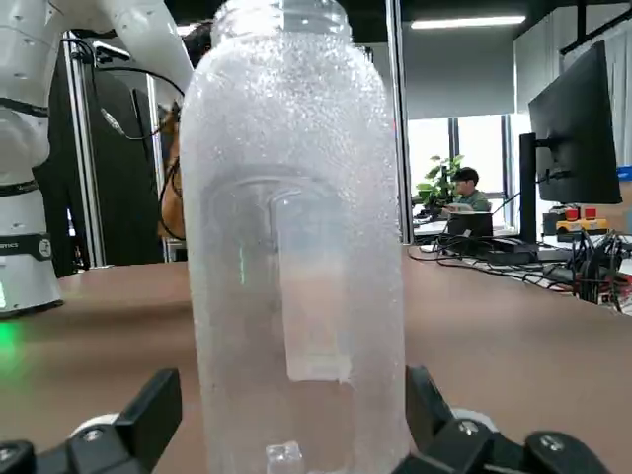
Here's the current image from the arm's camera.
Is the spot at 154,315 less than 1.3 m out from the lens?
yes
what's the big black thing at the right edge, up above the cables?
It's a computer monitor on a stand.
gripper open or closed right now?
Open, fingers spread apart
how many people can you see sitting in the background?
Just one
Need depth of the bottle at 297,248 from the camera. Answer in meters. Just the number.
0.132
